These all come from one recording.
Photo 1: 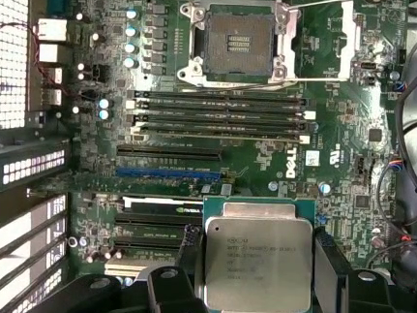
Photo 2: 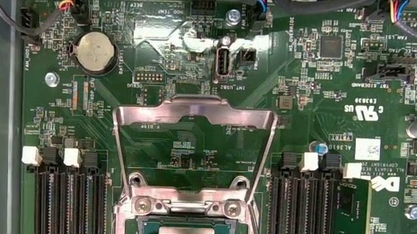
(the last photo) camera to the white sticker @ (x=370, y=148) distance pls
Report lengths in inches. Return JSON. {"value_in": 6.7}
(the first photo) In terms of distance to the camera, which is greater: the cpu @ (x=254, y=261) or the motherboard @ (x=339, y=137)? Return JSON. {"value": "motherboard"}
